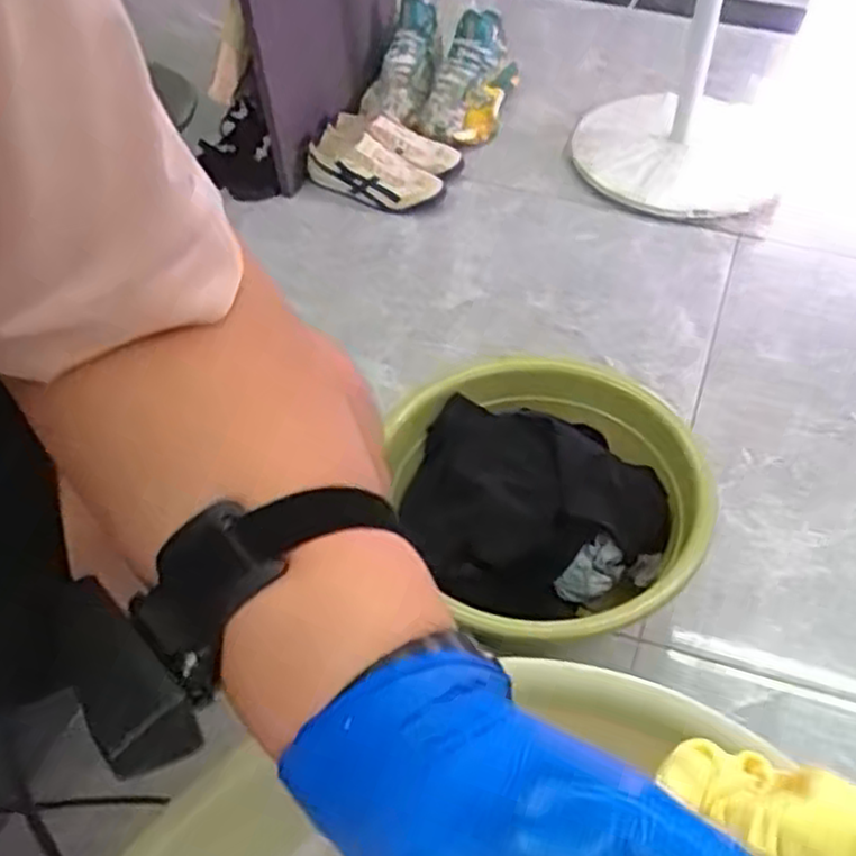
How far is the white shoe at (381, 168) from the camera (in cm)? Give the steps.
Edge pixels: (310, 146), (440, 199)
Actual size across the view ~ 23.6 cm
Size in pixels = sqrt((440 - 310)**2 + (199 - 146)**2) = 140 px
Focal length ~ 840 px
Distance = focal length * actual size / size in pixels = 840 * 23.6 / 140 = 141.6 cm
